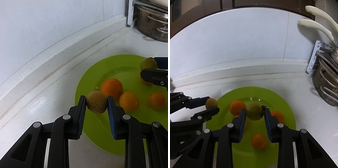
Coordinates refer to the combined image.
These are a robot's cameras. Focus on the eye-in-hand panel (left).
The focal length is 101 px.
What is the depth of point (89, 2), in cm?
22.5
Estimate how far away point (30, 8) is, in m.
0.135
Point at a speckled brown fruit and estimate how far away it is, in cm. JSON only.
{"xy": [96, 104], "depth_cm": 10.7}
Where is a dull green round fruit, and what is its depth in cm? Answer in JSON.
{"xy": [148, 63], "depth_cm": 12.7}
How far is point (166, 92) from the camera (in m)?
0.173
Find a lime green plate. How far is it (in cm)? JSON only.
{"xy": [103, 134], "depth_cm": 13.6}
